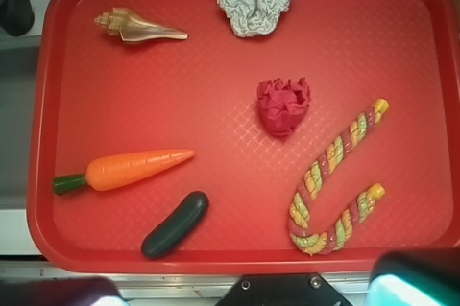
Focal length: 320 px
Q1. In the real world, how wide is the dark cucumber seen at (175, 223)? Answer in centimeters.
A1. About 2.2 cm

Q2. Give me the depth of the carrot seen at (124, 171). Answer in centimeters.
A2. About 26.8 cm

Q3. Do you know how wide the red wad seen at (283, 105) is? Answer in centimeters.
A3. About 4.4 cm

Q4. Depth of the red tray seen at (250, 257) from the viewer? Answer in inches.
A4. About 10.6 in

